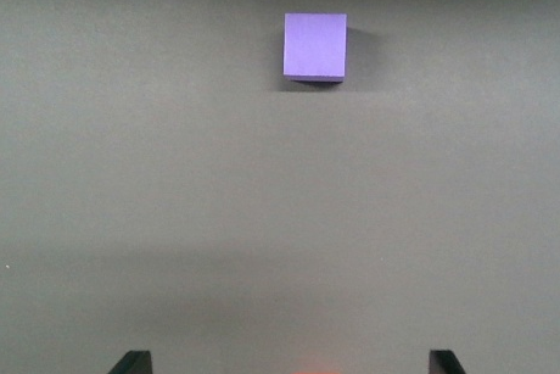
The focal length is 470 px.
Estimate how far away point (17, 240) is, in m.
0.578
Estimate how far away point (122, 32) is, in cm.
53.2
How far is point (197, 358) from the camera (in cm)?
58.6
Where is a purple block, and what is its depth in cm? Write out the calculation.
Pixel: (315, 37)
Edges: (315, 14), (315, 81)
Apparent span = 81 - 14 = 67 px
Physical span ≈ 6.4 cm
Depth = focal length × physical span / apparent span = 470 × 6.4 / 67 = 44.9 cm
